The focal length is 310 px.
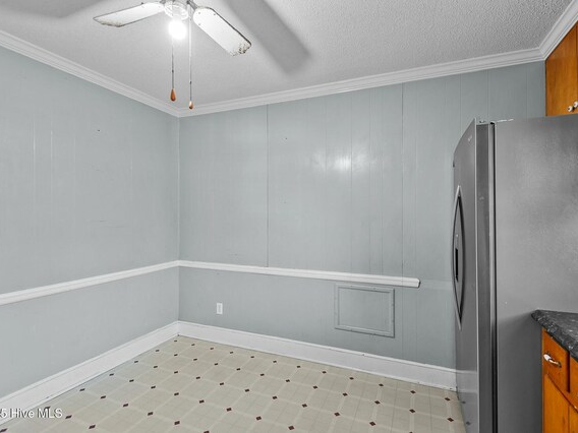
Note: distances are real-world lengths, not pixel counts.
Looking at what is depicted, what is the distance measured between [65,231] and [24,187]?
422mm

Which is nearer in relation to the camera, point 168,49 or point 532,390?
point 532,390

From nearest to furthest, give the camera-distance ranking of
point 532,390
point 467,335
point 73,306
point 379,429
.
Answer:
1. point 532,390
2. point 467,335
3. point 379,429
4. point 73,306

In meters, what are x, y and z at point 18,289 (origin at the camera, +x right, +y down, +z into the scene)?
(-1.89, 0.51, 2.19)

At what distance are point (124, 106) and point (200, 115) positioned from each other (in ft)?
2.51

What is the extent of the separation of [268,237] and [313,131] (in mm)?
1128

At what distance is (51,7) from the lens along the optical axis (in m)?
1.78

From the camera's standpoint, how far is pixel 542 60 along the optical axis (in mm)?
2177

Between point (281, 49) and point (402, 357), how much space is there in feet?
8.60

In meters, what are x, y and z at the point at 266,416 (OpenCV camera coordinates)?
(-0.16, 1.39, 2.13)

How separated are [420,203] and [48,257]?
2.95m

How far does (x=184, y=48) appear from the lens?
220 centimetres

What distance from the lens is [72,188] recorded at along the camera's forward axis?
8.24 feet

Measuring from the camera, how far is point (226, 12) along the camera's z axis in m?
1.79

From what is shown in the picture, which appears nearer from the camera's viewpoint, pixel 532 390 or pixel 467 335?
pixel 532 390

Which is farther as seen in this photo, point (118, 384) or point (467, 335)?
point (118, 384)

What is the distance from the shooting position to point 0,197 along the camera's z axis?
2094mm

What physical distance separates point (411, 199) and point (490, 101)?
0.93m

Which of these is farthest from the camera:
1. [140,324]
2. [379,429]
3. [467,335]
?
[140,324]

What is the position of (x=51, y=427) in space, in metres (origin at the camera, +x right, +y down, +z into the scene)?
(-1.54, 1.37, 2.03)

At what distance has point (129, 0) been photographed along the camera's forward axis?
168 cm

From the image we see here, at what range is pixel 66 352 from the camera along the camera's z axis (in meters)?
2.46

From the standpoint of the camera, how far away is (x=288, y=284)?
304 cm
